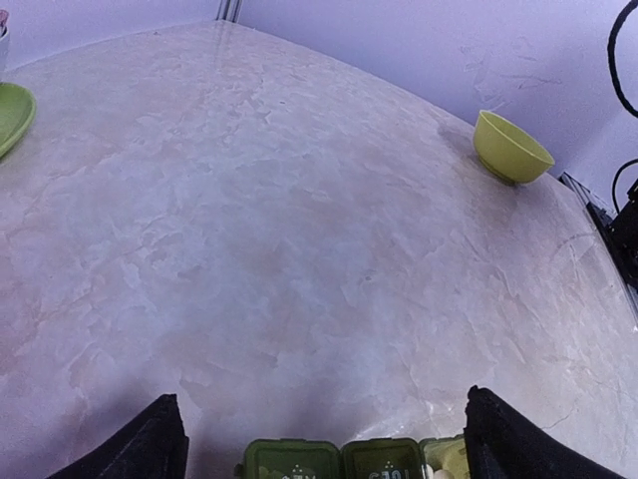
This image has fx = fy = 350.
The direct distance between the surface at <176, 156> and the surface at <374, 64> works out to fifty centimetres.
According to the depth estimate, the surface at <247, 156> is twenty-three centimetres from the camera.
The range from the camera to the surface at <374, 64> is fifty-nine centimetres.
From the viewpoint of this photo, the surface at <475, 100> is fifty-six centimetres away.
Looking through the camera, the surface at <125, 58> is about thirty centimetres away.
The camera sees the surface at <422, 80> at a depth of fifty-eight centimetres.
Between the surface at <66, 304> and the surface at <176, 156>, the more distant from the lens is the surface at <176, 156>.
